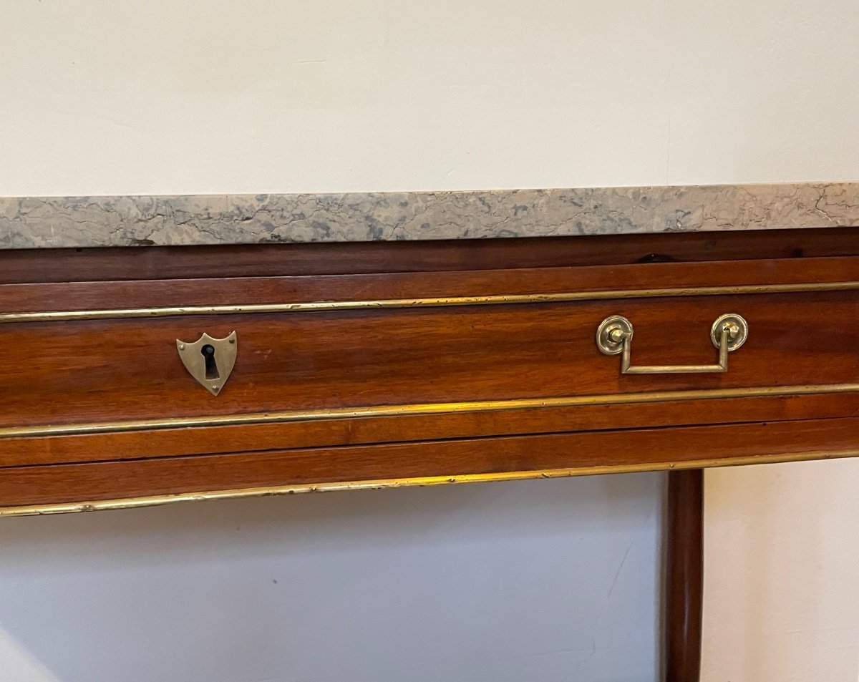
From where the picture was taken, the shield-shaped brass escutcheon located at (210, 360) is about 51 cm away.
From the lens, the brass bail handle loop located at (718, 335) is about 54 cm away.
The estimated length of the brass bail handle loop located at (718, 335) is 11 cm.
